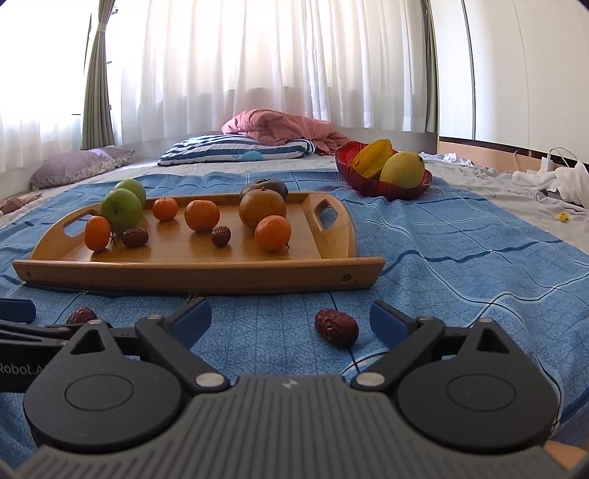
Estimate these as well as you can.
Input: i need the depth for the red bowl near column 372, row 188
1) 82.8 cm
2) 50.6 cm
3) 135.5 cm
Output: 2) 50.6 cm
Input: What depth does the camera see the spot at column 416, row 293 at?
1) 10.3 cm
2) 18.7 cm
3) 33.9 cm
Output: 2) 18.7 cm
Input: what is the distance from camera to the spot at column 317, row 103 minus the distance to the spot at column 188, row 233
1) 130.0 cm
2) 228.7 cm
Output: 1) 130.0 cm
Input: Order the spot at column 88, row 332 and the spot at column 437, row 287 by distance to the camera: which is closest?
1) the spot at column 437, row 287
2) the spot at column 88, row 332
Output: 2) the spot at column 88, row 332
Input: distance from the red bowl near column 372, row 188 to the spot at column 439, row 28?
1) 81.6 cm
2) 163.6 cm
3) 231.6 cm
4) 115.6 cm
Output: 2) 163.6 cm
